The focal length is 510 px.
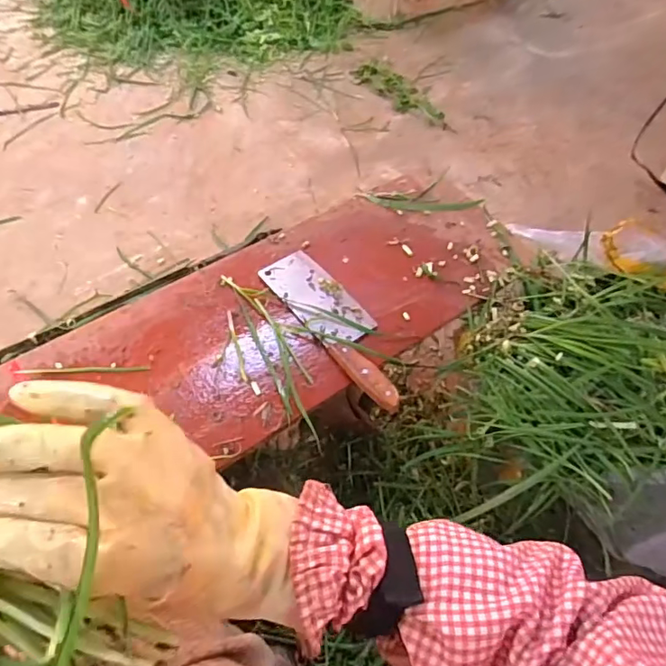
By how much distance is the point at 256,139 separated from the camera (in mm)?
1549

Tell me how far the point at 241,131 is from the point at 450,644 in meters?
1.56

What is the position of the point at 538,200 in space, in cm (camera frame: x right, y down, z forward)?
(59.1, -38.1, 144.8)

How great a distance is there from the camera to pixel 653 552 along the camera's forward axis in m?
0.69

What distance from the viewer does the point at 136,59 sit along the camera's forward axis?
1.80 metres

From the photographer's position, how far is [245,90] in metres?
1.71

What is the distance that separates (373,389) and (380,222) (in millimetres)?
307

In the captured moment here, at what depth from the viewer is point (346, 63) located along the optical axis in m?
1.87

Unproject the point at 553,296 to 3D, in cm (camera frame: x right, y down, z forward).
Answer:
(33.2, -5.6, 75.8)

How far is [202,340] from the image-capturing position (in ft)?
2.20

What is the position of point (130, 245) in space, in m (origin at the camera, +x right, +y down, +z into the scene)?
(-0.511, -0.221, 1.282)

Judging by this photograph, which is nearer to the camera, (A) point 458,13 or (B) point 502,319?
(B) point 502,319

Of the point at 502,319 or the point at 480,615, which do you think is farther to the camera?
the point at 502,319

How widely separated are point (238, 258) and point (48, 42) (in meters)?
1.71

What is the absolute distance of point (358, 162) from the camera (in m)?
1.53

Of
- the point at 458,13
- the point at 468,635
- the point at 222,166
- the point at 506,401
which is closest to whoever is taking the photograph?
the point at 468,635

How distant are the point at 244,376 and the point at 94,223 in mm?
910

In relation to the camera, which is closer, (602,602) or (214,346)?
(602,602)

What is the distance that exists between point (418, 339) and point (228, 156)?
1049 millimetres

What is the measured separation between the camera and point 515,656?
0.27 m

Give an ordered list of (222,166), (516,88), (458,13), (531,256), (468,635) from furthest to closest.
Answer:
(458,13) > (516,88) > (222,166) > (531,256) > (468,635)

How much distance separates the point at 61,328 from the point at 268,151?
993 mm

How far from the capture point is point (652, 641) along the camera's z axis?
0.879ft
